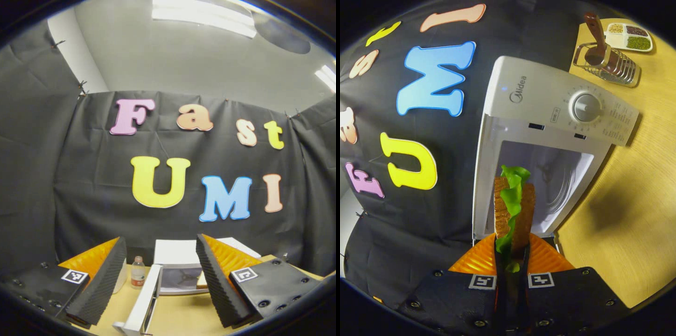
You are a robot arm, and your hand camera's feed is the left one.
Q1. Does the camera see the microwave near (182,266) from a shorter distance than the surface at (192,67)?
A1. yes

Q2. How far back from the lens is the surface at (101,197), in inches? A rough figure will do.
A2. 31 inches

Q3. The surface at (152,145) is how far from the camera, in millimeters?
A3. 936 millimeters

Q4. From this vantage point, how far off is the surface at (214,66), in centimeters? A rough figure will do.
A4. 161 centimeters

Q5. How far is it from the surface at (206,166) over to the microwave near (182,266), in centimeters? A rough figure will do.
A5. 67 centimeters

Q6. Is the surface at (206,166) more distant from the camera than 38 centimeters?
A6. yes

